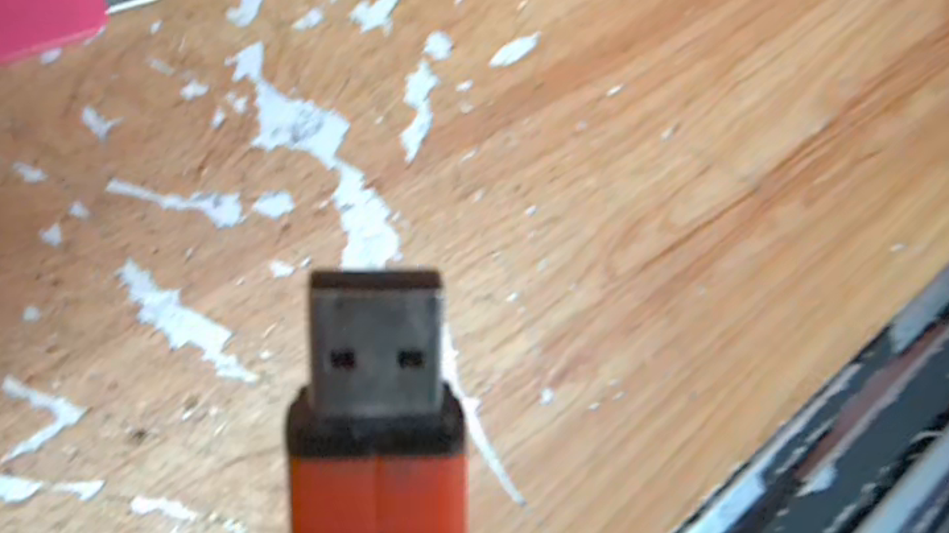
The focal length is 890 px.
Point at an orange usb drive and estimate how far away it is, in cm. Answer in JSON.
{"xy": [379, 412], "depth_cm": 8.4}
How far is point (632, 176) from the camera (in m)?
0.249
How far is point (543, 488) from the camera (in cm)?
23.2
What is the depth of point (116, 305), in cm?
18.2
